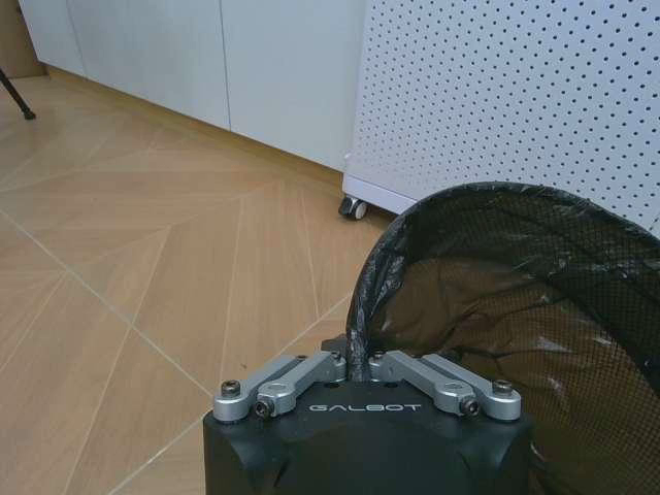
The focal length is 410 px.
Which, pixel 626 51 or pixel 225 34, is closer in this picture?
pixel 626 51

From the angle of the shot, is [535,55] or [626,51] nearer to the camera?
[626,51]

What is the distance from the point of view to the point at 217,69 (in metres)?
1.04

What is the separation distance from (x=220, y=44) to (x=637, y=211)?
3.098 ft

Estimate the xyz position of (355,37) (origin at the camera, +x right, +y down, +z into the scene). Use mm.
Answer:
(45, -407, 761)

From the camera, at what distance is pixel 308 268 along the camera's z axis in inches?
29.62

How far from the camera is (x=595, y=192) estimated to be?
1.934ft

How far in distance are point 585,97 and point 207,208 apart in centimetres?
72.9

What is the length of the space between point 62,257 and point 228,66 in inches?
23.43

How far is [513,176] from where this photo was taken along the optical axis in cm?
65.2

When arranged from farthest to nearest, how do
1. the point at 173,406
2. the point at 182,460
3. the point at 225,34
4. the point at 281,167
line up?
the point at 281,167 > the point at 225,34 > the point at 173,406 > the point at 182,460

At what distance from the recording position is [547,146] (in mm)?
603

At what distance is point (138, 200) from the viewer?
92.0 centimetres

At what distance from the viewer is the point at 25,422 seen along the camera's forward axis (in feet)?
1.54

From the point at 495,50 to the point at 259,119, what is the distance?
0.60 meters

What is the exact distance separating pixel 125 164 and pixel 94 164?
0.08m

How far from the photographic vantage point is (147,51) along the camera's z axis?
119.3 centimetres

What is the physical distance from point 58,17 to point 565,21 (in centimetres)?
168.2

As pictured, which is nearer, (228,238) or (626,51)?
(626,51)

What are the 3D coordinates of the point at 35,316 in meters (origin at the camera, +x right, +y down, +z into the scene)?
(-0.448, 0.095, 0.609)

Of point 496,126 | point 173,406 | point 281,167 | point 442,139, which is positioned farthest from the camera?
point 281,167

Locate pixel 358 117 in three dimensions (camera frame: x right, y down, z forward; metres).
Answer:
(0.052, -0.264, 0.783)

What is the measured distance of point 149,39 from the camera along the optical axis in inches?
45.87
